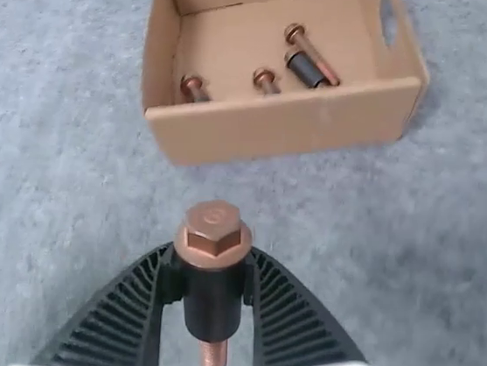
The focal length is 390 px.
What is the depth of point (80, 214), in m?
0.33
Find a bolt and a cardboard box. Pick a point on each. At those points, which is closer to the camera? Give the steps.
Bolt: pixel (294, 33), depth ~ 35.7 cm
Cardboard box: pixel (217, 26), depth ~ 39.6 cm
Depths: 35.7 < 39.6
Closer to the camera: bolt
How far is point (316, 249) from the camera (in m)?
0.28
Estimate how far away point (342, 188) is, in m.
0.30
